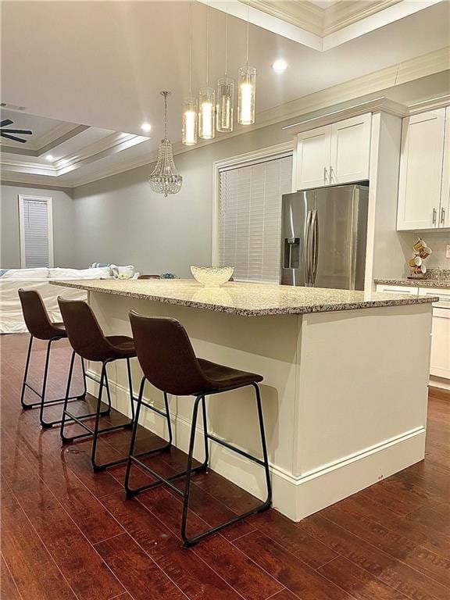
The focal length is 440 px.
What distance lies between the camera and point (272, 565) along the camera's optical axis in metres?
1.57

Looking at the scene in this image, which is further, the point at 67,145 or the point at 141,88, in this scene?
the point at 67,145

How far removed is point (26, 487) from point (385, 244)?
331 cm

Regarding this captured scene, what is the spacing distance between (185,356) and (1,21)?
3.11 m

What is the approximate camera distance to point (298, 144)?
446 centimetres

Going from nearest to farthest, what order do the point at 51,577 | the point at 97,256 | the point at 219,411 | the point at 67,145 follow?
the point at 51,577
the point at 219,411
the point at 67,145
the point at 97,256

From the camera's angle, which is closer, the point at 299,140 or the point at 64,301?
the point at 64,301

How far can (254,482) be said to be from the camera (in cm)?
204

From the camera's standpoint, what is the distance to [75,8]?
10.1 ft

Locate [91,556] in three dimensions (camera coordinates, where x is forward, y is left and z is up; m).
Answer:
(1.62, 0.49, -0.94)

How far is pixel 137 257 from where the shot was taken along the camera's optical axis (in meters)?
8.01

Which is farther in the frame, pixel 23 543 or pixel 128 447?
pixel 128 447

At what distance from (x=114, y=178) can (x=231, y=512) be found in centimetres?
778

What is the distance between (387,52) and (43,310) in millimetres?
3343

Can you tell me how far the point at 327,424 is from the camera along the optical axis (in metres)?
1.95

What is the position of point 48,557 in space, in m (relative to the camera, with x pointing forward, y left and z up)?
(1.62, 0.64, -0.94)

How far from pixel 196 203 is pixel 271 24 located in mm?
3332

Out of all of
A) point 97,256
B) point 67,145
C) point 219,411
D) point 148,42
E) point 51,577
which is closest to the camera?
point 51,577

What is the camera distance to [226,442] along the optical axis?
87.4 inches

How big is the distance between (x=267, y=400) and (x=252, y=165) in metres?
4.13

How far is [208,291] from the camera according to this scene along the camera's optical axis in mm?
2432

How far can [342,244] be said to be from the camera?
3.93 m

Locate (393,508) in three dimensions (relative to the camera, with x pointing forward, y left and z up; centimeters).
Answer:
(195, -74, -91)
